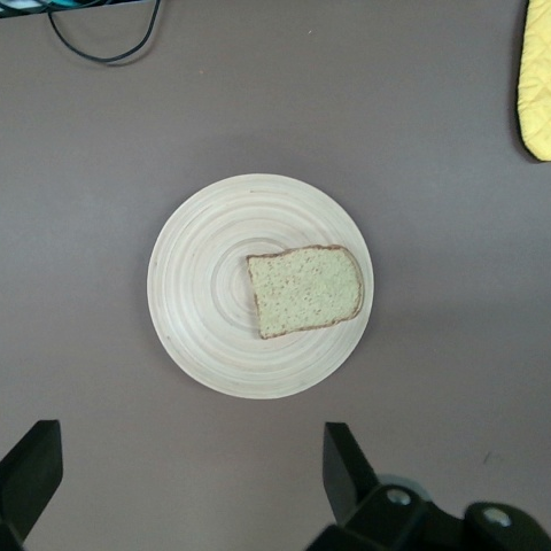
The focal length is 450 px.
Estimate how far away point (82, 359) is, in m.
0.658
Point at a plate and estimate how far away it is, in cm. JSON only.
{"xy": [200, 299], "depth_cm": 62.2}
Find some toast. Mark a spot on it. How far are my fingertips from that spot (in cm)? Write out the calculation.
Where the fingertips would meet: at (192, 448), depth ≈ 16.4 cm
Toast: at (305, 292), depth ≈ 59.3 cm
Forward = object depth - fingertip depth = 59.3 - 16.4 = 42.9 cm
Right of the fingertips ≈ 12.4 cm
Down from the fingertips ≈ -4.7 cm
Total distance = √(forward² + right² + down²) = √(42.9² + 12.4² + (-4.7)²) = 44.9 cm
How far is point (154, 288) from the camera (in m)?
0.613
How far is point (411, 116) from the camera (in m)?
0.603
